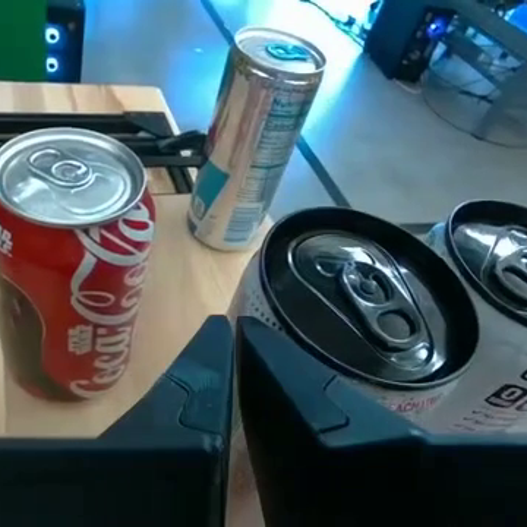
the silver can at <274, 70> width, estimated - 4.9 centimeters.
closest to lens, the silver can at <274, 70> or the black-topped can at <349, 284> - The black-topped can.
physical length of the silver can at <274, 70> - 13.9 centimeters.
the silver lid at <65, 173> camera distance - 17.0 centimeters.
